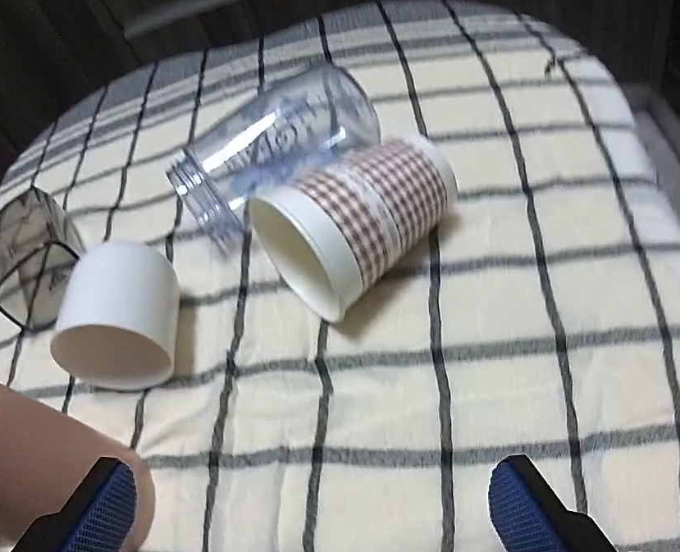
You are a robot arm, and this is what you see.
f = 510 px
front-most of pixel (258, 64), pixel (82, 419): Pixel (82, 419).
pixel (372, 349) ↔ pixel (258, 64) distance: 31.5 cm.
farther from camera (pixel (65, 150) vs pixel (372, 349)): Pixel (65, 150).
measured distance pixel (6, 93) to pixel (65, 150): 60.7 cm.
